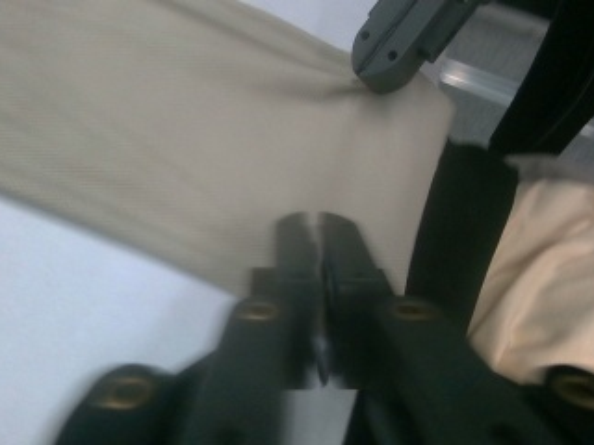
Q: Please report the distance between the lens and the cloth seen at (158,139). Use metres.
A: The cloth seen at (158,139) appears at a camera distance of 0.138 metres.
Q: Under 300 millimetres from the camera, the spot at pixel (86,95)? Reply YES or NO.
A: YES
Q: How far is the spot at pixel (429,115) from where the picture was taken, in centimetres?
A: In camera coordinates, the spot at pixel (429,115) has a depth of 16.9 centimetres.
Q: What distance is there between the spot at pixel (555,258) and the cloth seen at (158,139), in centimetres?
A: The 3D distance between the spot at pixel (555,258) and the cloth seen at (158,139) comes to 23.3 centimetres.
